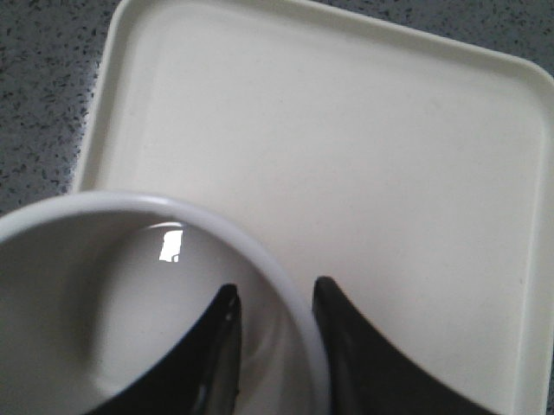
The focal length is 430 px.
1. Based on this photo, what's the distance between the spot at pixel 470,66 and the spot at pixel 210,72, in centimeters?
12.7 cm
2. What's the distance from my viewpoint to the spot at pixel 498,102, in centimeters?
21.7 cm
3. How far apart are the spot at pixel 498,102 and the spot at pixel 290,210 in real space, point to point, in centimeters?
12.1 cm
